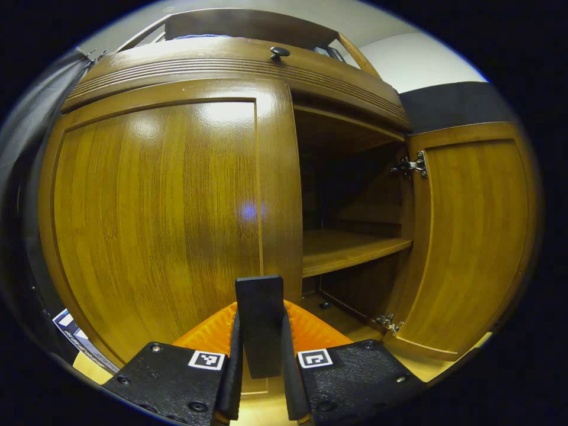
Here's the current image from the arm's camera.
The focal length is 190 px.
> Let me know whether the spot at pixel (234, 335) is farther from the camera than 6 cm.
Yep
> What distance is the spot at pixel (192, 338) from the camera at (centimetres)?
7.3 cm
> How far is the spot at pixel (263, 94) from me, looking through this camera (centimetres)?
14.3 cm
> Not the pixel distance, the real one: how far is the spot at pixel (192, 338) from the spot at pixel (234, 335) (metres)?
0.024 m
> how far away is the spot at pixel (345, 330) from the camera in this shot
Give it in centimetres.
38.0 cm
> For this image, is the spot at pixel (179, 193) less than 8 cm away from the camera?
Nope
